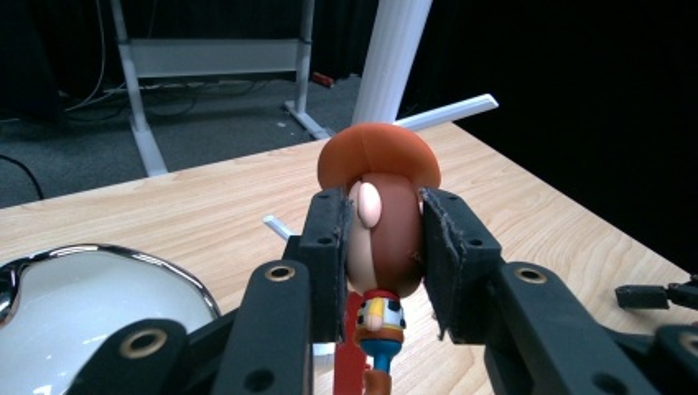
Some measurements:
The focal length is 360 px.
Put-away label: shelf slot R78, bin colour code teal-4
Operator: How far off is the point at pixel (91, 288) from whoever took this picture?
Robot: 20.9 centimetres
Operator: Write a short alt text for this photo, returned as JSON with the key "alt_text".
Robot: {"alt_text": "Black gripper jaws holding a toy cowboy figure over a wooden tabletop"}
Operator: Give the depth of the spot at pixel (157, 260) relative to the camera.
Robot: 21.1 centimetres
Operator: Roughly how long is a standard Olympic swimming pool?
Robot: 50 metres
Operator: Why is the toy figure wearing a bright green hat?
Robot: The figure's hat is actually orange-brown, not green.
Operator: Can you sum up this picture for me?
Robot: A black robot gripper holds a small cowboy figure with a brown hat above a light wooden table, with a white, silver-rimmed object to the left and dark curtains behind.
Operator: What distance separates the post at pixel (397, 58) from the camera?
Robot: 14.7 centimetres
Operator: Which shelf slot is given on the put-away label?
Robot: Slot R78
